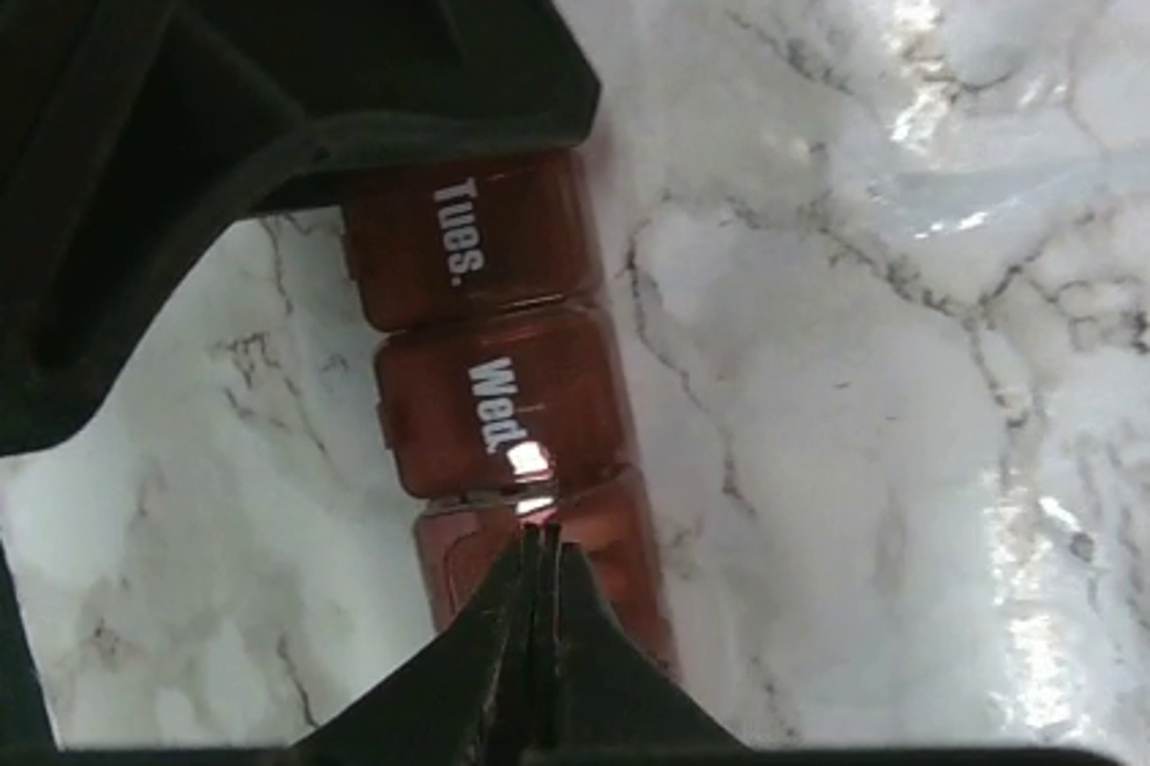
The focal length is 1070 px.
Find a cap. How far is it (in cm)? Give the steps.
Pixel: (456, 241)
Edges: (350, 258), (586, 215)
Size in the image = √((586 − 350)² + (258 − 215)²) = 240 px
Actual size ≈ 4.0 cm
Depth = focal length × actual size ÷ size in the image = 1070 × 4.0 ÷ 240 = 17.8 cm
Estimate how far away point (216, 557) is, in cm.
21.8
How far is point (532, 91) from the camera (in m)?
0.152
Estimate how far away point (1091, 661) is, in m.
0.184
